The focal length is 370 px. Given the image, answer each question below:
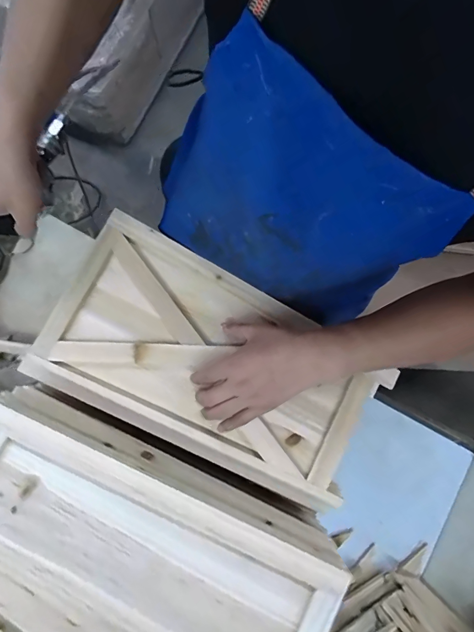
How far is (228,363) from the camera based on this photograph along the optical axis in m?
0.43

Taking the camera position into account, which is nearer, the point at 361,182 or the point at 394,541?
the point at 361,182

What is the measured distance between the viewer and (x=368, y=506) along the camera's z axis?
702 mm

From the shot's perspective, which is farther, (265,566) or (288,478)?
(288,478)

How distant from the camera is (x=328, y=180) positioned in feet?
0.93

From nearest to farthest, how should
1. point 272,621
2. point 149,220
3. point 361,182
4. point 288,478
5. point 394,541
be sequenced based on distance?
point 361,182 < point 272,621 < point 288,478 < point 394,541 < point 149,220

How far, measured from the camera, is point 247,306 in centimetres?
49.8

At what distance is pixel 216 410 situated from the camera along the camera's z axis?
43.8cm

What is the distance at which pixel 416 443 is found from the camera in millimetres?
768

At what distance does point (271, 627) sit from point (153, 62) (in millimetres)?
1722

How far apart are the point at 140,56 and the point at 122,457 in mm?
1474

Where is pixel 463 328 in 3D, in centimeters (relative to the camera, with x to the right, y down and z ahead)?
(23.2, 1.2, 37.5)

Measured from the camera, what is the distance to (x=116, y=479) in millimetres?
420

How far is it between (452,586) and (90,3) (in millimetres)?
994

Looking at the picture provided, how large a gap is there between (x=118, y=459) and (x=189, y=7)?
5.580ft

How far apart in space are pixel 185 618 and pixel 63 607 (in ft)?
0.43

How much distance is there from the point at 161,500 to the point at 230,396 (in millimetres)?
143

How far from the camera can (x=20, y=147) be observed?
1.296 feet

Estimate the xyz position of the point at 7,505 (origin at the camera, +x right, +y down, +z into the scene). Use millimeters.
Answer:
(-254, 210, 405)

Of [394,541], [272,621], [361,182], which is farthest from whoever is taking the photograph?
[394,541]

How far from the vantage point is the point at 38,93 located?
38.4 cm

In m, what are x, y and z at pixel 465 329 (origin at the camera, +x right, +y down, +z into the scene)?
(0.234, 0.014, 0.373)
